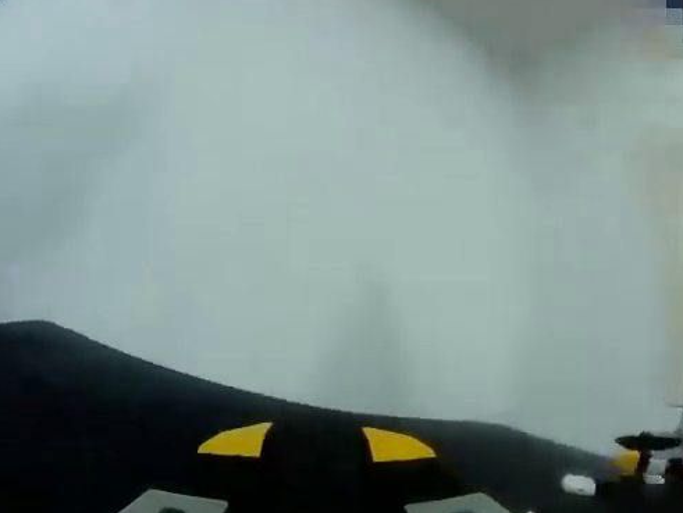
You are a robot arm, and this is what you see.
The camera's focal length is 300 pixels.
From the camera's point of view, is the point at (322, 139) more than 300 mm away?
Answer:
yes
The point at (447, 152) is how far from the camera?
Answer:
roughly 751 mm
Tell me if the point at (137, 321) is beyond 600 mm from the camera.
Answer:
no
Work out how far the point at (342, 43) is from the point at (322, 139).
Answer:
roughly 363 mm
